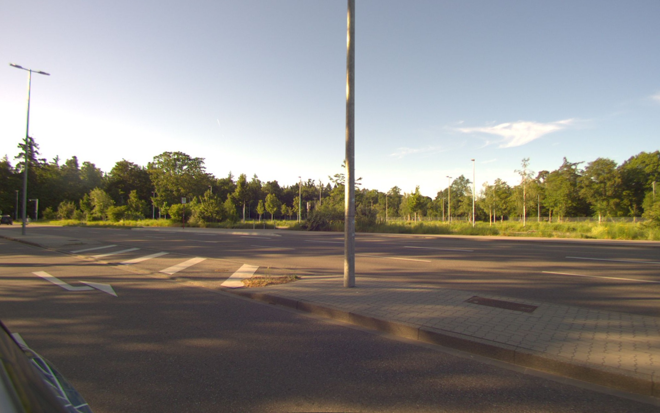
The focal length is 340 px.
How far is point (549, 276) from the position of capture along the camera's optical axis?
25.4 feet

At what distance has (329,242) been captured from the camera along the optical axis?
60.1ft

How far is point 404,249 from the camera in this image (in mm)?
14213

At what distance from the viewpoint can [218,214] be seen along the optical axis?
4321 centimetres

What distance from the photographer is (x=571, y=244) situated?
15639mm

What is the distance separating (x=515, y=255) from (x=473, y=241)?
6.84 meters

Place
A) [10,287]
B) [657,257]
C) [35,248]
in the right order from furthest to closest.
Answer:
[35,248] → [657,257] → [10,287]

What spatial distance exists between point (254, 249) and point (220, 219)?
101ft

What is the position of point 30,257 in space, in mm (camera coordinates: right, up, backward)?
(-11165, -1915, -12999)

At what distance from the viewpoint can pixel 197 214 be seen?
44097 millimetres

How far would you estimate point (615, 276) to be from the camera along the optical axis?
7594 millimetres

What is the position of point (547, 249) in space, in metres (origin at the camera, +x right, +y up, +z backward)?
(9.04, -1.73, -13.91)

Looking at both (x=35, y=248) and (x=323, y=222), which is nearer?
(x=35, y=248)

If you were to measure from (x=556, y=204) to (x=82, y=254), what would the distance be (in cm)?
7233

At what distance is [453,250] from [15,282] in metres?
13.2

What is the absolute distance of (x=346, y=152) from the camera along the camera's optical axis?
6223 mm

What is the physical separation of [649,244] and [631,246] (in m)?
1.40

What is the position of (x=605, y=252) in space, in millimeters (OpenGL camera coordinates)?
(10132, -1666, -12371)

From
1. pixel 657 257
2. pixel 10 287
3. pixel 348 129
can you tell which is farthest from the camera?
pixel 657 257

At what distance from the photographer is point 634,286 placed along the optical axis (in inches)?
259

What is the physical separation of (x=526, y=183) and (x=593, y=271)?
35.3 m

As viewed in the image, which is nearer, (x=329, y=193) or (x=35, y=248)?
(x=35, y=248)

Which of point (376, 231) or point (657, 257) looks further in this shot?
point (376, 231)
